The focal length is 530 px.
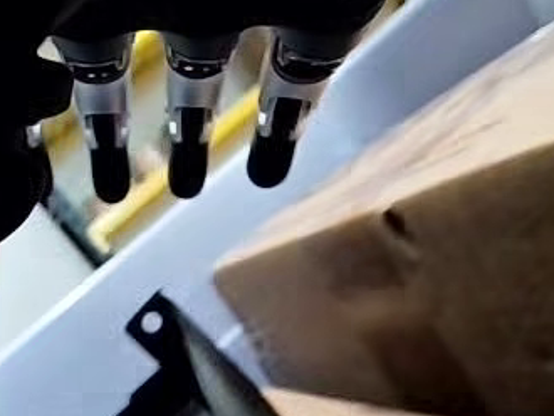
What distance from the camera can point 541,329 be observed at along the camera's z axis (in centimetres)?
13.9

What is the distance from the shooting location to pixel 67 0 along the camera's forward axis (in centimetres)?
5.7

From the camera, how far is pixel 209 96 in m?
0.147

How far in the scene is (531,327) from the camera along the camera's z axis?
0.462 feet

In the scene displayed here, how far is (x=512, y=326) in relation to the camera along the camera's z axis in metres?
0.146

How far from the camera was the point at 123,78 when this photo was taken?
13.8 centimetres

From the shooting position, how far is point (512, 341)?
0.485 ft

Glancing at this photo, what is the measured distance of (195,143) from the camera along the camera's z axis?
0.161 meters
